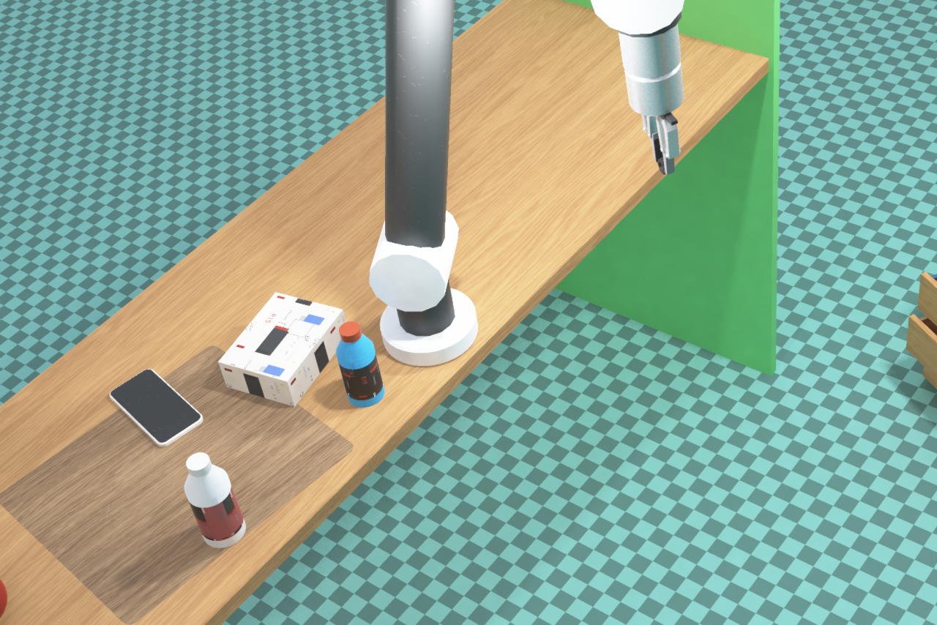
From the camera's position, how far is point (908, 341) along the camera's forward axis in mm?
2962

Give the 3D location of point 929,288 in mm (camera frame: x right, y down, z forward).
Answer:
(895, -46, 2848)

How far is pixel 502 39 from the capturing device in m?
2.766

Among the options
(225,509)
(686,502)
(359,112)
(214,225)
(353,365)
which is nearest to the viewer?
(225,509)

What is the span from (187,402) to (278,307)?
7.75 inches

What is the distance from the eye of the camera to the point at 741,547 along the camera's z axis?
2817mm

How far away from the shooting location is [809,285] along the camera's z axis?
10.912 feet

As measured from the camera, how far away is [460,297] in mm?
2192

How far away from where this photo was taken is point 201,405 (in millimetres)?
2147

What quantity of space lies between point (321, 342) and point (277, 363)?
0.248ft

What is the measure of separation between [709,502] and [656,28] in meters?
1.427

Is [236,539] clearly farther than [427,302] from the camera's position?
No

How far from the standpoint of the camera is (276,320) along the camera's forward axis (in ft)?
7.151

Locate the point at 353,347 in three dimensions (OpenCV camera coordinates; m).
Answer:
(-0.159, 0.048, 2.032)

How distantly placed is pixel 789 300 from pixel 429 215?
1.524 meters

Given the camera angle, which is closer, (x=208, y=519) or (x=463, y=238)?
(x=208, y=519)

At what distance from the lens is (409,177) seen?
1938 mm
